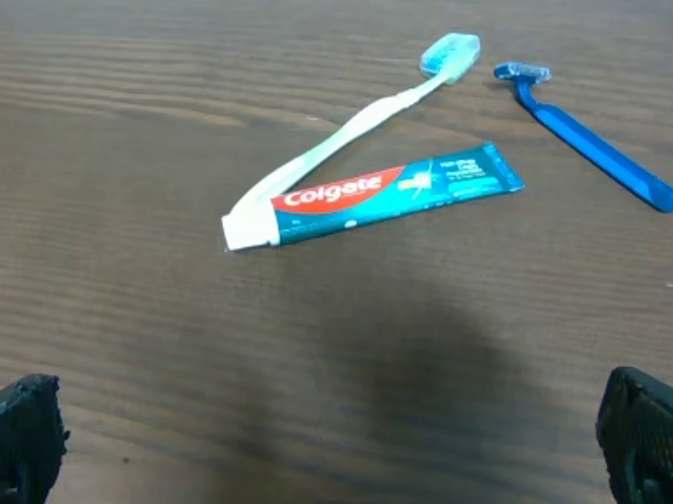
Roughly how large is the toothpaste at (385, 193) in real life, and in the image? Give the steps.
Actual size ≈ 14.4 cm
Endpoints: (225, 231), (508, 165)
Size in pixels = √((508 − 225)² + (231 − 165)²) = 291 px
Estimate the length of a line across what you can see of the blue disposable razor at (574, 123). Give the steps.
Actual size ≈ 11.6 cm
Endpoints: (510, 63), (668, 210)
Size in pixels = √((668 − 510)² + (210 − 63)²) = 216 px
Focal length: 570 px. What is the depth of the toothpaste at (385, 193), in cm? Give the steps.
Distance from the camera = focal length × actual size / size in pixels = 570 × 14.4 / 291 = 28.2 cm
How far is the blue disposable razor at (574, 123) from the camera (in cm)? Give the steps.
Distance from the camera = focal length × actual size / size in pixels = 570 × 11.6 / 216 = 30.6 cm
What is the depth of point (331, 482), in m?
0.200
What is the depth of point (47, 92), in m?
0.348
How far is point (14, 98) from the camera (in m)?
0.346
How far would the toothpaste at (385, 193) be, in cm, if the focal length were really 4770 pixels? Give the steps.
Distance from the camera = focal length × actual size / size in pixels = 4770 × 14.4 / 291 = 236.0 cm
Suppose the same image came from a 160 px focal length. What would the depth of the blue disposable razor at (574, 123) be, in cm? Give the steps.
Distance from the camera = focal length × actual size / size in pixels = 160 × 11.6 / 216 = 8.6 cm
